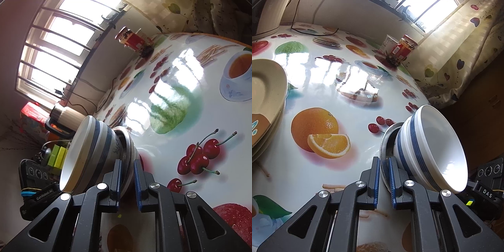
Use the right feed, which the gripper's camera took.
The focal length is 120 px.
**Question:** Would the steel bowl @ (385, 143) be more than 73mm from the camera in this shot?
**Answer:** yes

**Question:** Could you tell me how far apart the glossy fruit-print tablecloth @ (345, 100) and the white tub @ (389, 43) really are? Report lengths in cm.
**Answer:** 38.8cm

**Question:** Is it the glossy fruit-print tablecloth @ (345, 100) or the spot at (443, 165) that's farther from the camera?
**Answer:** the glossy fruit-print tablecloth @ (345, 100)

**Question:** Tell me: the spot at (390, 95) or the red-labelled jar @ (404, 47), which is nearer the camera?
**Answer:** the spot at (390, 95)

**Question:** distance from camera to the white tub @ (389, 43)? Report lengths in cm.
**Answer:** 41.1cm

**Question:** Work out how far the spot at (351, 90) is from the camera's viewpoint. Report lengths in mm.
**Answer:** 211mm

